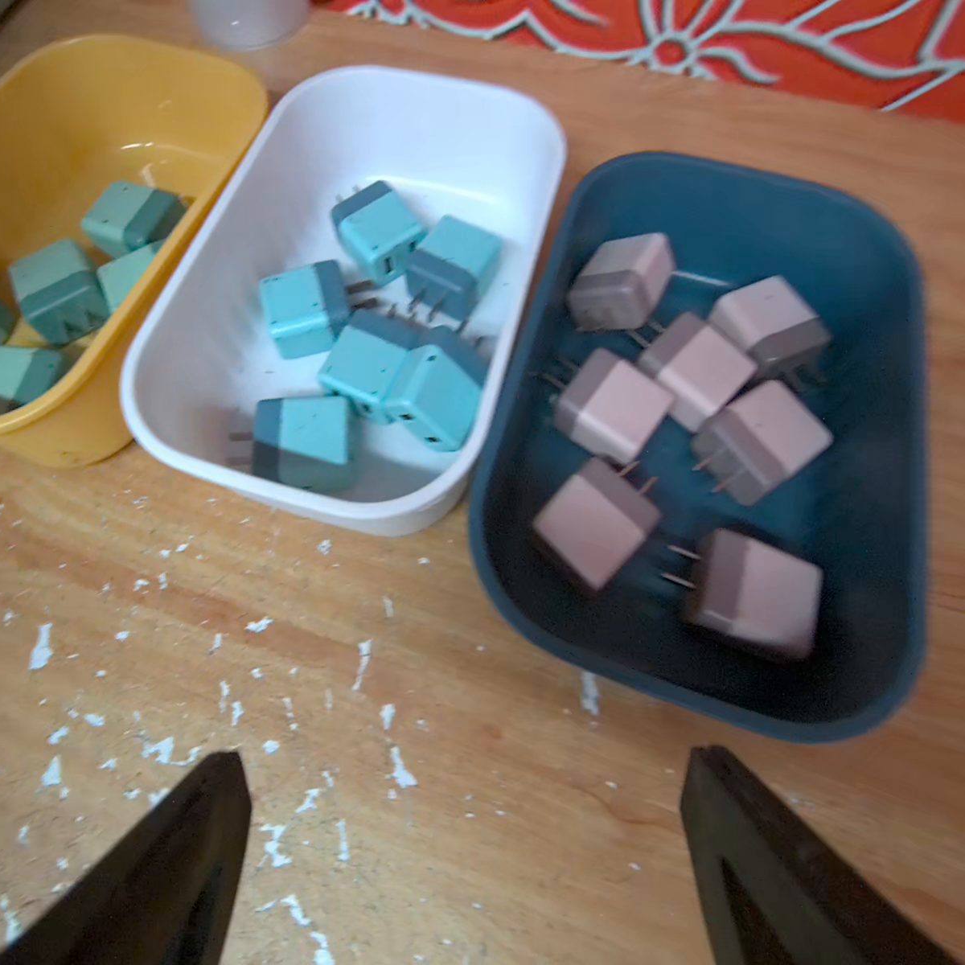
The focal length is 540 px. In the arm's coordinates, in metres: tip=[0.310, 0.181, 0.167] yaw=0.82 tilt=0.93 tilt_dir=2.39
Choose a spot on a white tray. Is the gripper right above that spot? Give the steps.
White tray: at (418, 110)
Going straight down, the gripper lands at: (467, 770)
Gap right in the image: about -0.029 m
Gap up in the image: about 0.314 m
Image right, in the arm's axes = (cos(yaw), sin(yaw)) = (cos(0.82), sin(0.82)) = (0.682, 0.731)
Image up, in the arm's axes = (-sin(yaw), cos(yaw)) = (-0.731, 0.682)
Move = gap right * image right + gap up * image up = -0.029 * (0.682, 0.731) + 0.314 * (-0.731, 0.682) = (-0.249, 0.193) m
Target = tip + move = (0.310, 0.181) + (-0.249, 0.193) = (0.061, 0.374) m
Distance to move = sqrt((-0.249)^2 + 0.193^2) = 0.315 m
Lined up (within 0.02 m)? 0.315 >= 0.02, so no
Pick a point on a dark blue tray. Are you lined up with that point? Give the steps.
Dark blue tray: at (879, 419)
Going straight down, the gripper lands at: (467, 770)
Gap right in the image: about 0.178 m
Gap up in the image: about 0.128 m
Image right, in the arm's axes = (cos(yaw), sin(yaw)) = (cos(0.82), sin(0.82)) = (0.682, 0.731)
Image up, in the arm's axes = (-sin(yaw), cos(yaw)) = (-0.731, 0.682)
Move = gap right * image right + gap up * image up = 0.178 * (0.682, 0.731) + 0.128 * (-0.731, 0.682) = (0.028, 0.217) m
Target = tip + move = (0.310, 0.181) + (0.028, 0.217) = (0.338, 0.398) m
Distance to move = sqrt(0.028^2 + 0.217^2) = 0.219 m
Lined up (within 0.02 m)? 0.219 >= 0.02, so no
